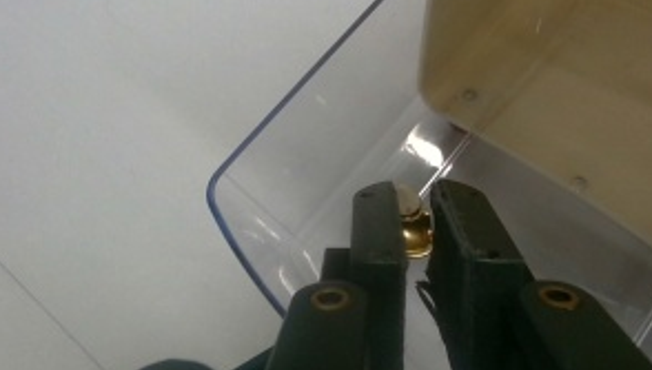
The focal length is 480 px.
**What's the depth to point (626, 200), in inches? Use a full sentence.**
Point (626, 200) lies at roughly 5.5 inches from the camera.

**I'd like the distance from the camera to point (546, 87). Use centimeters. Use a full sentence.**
The z-distance from the camera to point (546, 87) is 16.2 centimeters.

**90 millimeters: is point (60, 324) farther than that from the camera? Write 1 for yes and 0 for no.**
1

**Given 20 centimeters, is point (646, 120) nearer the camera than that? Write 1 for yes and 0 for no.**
1

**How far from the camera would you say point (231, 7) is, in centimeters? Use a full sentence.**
The distance between the lens and point (231, 7) is 22.6 centimeters.

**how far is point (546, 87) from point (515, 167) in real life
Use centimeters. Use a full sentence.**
Between point (515, 167) and point (546, 87), the distance is 3.0 centimeters.

